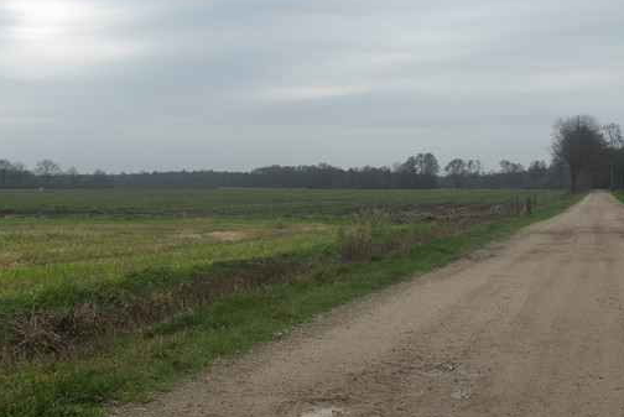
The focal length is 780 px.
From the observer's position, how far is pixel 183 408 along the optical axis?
7814 millimetres

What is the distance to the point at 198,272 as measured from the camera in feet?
62.0

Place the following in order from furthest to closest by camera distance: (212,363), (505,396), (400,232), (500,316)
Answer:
(400,232), (500,316), (212,363), (505,396)

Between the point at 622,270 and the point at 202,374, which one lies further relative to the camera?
the point at 622,270

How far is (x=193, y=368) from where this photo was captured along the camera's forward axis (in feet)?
31.1

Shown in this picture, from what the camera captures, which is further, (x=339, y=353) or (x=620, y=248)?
(x=620, y=248)

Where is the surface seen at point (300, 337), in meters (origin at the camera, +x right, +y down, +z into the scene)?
(-0.16, 1.88, 11.37)

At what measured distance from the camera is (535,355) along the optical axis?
967cm

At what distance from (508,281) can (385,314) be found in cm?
479

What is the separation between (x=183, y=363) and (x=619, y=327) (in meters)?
6.36

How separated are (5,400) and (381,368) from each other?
13.6 ft

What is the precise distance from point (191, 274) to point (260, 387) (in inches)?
407

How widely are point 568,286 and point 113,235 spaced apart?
25591 millimetres

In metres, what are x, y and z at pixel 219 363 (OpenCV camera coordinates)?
(-1.14, 1.94, 9.80)

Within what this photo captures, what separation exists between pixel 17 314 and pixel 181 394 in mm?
5848

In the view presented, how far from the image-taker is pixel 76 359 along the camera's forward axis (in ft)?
34.5

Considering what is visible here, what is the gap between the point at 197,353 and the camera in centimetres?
1016

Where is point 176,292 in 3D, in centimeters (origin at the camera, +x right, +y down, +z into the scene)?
(-276, 174, 1613)

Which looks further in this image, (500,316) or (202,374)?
(500,316)

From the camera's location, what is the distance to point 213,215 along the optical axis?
59.2m

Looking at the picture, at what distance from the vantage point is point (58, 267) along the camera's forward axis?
20824 millimetres

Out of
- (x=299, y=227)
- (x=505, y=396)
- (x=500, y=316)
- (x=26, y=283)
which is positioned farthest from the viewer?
(x=299, y=227)

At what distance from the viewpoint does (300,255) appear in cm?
2286
